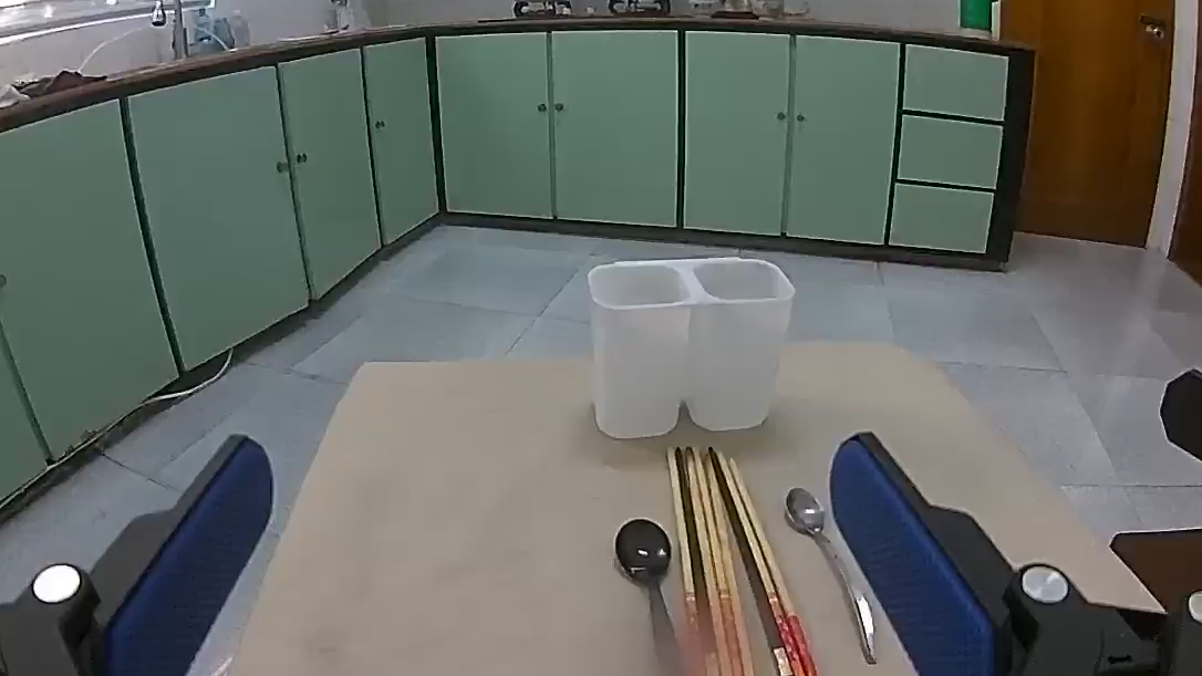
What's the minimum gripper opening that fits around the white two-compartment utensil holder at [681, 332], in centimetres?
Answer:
14.3 centimetres
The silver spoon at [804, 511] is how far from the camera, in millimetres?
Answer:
418 millimetres
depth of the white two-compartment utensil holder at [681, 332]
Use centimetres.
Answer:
47.8 centimetres
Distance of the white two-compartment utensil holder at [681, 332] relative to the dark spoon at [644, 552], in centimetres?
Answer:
16.0 centimetres
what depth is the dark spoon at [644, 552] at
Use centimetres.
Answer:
38.9 centimetres
